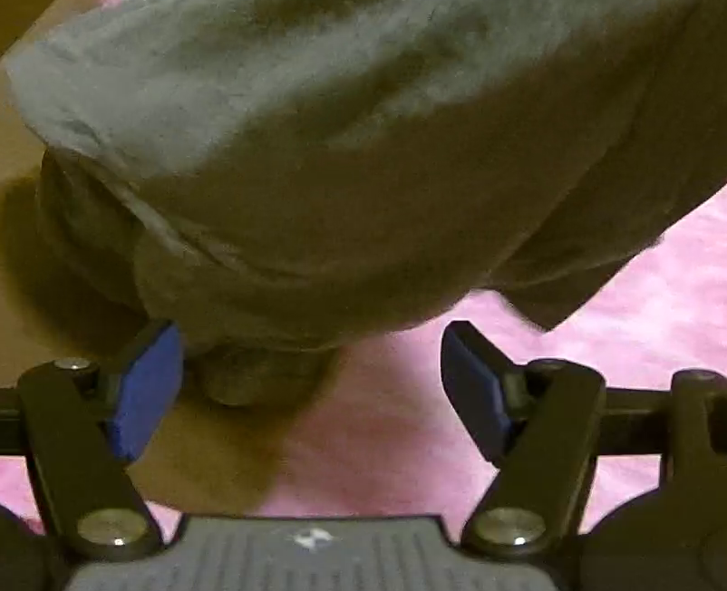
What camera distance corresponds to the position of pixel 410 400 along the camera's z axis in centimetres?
43.5

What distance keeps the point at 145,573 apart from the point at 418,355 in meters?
0.395

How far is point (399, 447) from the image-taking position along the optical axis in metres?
0.418

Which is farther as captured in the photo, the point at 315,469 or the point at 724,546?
the point at 315,469

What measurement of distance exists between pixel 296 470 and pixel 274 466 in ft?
0.045

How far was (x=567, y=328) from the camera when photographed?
49.1 cm

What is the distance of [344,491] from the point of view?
1.301 ft

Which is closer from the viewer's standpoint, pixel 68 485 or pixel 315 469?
pixel 68 485

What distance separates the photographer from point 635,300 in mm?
518

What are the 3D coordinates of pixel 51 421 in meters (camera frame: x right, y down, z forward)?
(-0.043, 0.019, 0.088)

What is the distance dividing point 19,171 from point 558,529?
440 mm

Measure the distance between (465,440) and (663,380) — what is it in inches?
6.96

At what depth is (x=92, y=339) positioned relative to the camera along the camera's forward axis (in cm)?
37.1

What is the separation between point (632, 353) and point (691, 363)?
59 mm

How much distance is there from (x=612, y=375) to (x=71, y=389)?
446mm

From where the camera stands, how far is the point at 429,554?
2.61 inches

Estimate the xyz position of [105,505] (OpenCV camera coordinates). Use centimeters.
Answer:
(-2.9, 2.5, 7.1)

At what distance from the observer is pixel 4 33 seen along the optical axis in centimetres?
111.7

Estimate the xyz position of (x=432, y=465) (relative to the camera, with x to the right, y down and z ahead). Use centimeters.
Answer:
(4.4, 10.7, 41.6)

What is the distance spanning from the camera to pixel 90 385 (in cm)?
10.6
